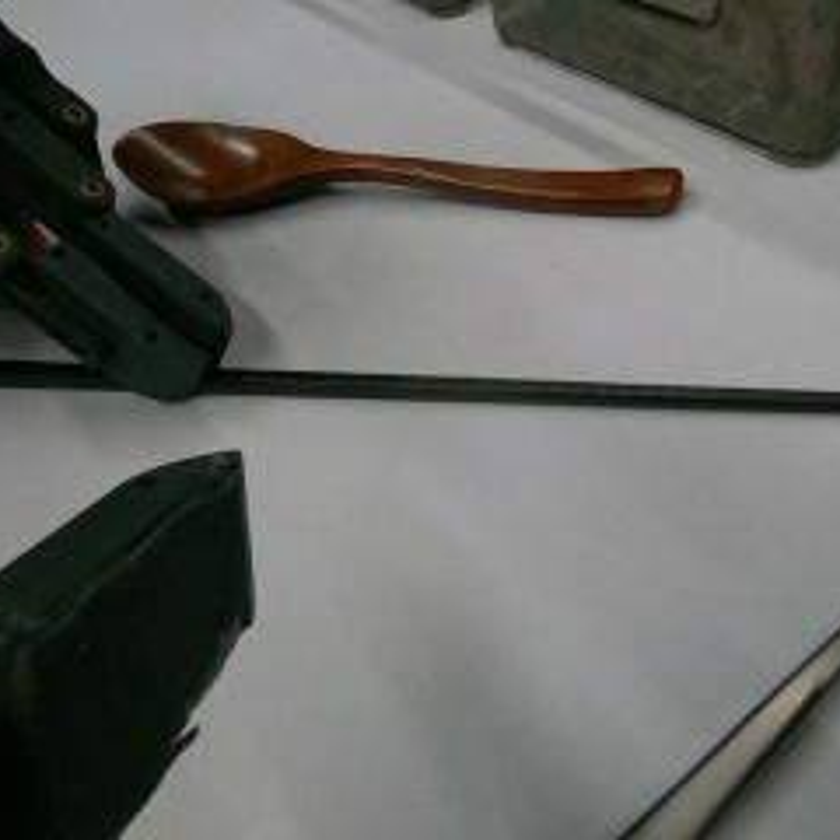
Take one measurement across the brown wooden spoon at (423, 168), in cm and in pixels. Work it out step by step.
Real size ≈ 17.3 cm
Edges: (120, 168), (677, 168)
Size in the image = 677 - 120 = 557 px
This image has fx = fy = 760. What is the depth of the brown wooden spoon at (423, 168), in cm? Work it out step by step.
Depth = focal length * real size / size in the image = 760 * 17.3 / 557 = 23.6 cm
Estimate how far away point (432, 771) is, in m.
0.126
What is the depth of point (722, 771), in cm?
11.8
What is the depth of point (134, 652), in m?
0.062
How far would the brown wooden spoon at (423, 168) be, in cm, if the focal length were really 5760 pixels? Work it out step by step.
Depth = focal length * real size / size in the image = 5760 * 17.3 / 557 = 178.9 cm
